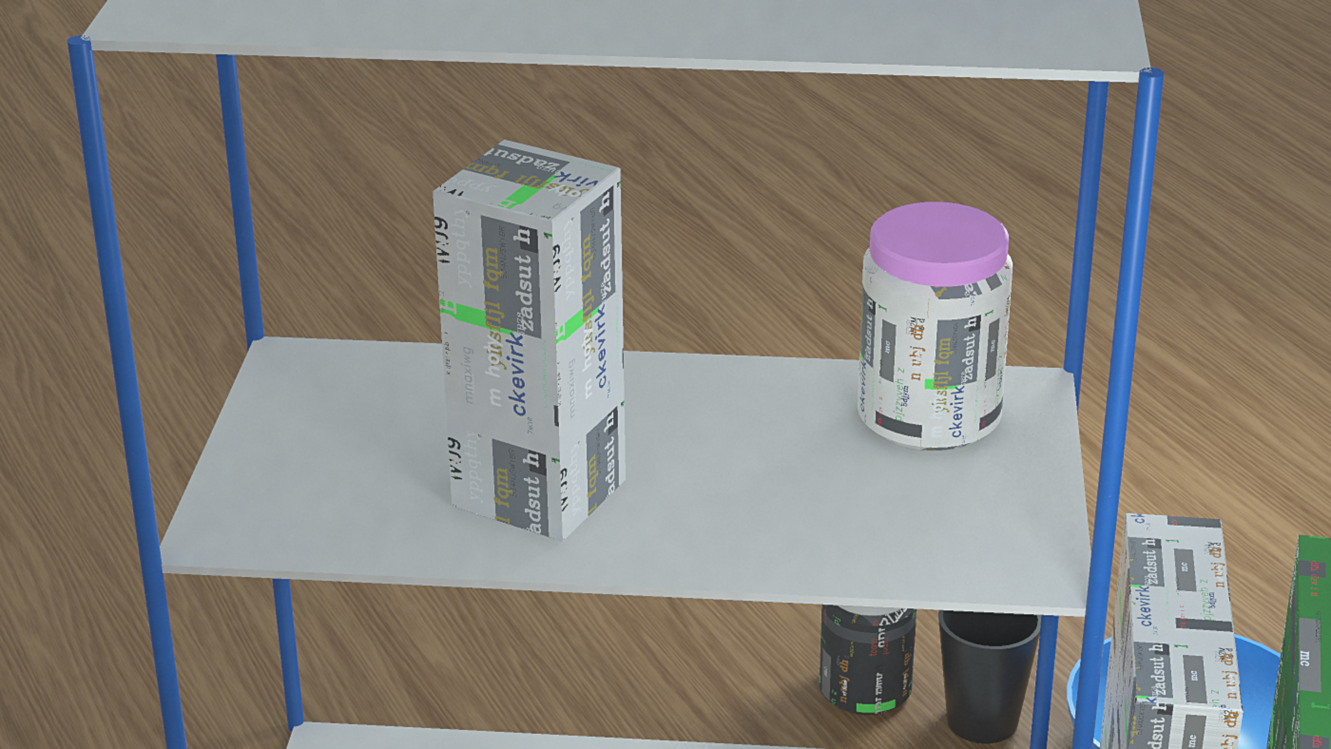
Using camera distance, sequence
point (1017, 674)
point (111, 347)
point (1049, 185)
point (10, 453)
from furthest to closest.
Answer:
point (1049, 185)
point (10, 453)
point (1017, 674)
point (111, 347)

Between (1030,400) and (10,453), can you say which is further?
(10,453)

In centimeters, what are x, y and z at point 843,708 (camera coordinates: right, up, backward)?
(12.4, -23.2, -173.4)

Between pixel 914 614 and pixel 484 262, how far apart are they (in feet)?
1.741

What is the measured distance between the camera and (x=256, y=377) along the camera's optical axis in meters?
1.525

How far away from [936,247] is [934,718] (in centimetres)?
45.6

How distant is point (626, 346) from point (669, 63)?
1.003m

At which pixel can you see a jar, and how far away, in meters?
(935, 325), 1.401 meters

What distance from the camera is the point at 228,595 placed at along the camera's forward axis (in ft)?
6.113

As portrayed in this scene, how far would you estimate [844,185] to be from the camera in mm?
2434

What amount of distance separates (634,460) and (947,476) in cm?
18.0

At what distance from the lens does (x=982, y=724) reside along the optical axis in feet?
5.577

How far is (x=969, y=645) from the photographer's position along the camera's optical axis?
5.448 feet

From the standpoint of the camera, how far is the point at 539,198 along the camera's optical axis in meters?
1.292

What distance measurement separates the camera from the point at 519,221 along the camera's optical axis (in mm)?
1282

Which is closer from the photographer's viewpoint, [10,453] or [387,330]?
[10,453]

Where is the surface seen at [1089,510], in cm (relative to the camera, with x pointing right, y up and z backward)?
(33.1, -10.6, -195.2)

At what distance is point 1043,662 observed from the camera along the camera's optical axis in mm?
1639
